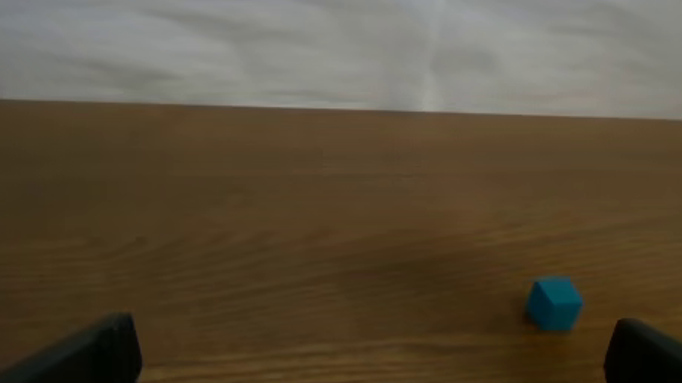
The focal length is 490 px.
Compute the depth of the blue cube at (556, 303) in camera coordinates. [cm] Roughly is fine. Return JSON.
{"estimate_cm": 34}

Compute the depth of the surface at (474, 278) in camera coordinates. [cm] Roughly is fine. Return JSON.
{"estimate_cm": 39}

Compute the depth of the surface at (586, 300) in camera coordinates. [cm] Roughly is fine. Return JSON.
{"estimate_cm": 38}

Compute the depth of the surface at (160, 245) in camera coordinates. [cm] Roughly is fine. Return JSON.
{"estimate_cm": 39}

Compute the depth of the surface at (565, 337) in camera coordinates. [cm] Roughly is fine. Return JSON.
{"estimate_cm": 35}

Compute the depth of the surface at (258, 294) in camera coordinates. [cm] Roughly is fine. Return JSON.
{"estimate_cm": 35}

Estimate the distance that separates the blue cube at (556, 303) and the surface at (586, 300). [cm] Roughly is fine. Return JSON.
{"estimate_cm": 6}

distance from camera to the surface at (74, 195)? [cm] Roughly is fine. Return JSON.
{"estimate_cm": 43}

